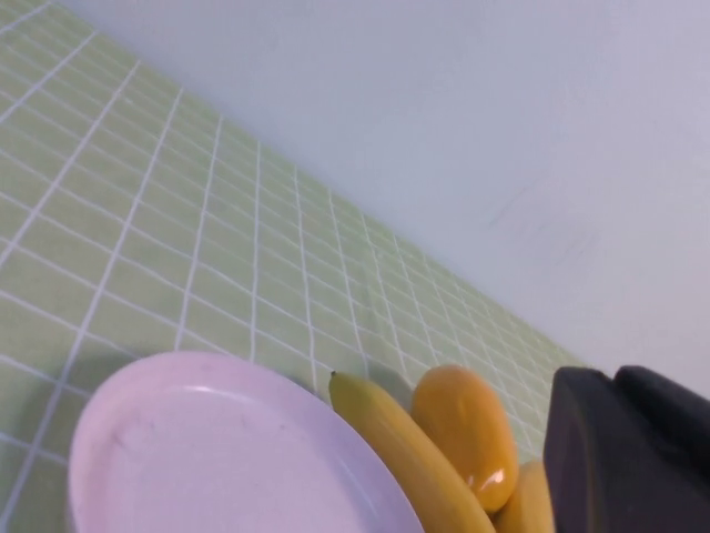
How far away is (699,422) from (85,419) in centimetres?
23.2

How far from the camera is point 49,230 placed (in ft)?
1.223

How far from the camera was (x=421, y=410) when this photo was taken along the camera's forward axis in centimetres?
43.9

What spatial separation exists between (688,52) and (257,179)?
47.3 cm

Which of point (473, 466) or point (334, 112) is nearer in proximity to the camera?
point (473, 466)

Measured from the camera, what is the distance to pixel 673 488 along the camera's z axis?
0.238 ft

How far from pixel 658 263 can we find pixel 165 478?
725mm

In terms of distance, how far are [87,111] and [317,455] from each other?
1.084ft

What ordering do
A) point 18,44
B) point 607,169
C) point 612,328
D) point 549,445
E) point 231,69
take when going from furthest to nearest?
point 612,328 → point 607,169 → point 231,69 → point 18,44 → point 549,445

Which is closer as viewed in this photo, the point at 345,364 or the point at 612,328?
the point at 345,364

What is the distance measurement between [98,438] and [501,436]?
24.5 centimetres

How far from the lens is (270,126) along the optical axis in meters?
0.733

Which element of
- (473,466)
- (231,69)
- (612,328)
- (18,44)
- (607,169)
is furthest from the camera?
(612,328)

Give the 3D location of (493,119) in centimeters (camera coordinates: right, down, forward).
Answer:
(15.6, -17.1, 73.6)

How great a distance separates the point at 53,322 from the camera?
32.0cm

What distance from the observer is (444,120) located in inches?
28.92

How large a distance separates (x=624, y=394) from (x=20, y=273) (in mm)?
309

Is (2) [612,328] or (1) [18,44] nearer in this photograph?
(1) [18,44]

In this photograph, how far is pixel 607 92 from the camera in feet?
2.386

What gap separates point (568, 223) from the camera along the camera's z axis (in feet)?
2.634

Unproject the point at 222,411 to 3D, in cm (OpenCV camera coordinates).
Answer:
(-6.5, 6.9, 34.2)

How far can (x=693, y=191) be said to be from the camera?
2.590ft

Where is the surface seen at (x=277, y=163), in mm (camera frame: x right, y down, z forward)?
(-79, -121, 722)
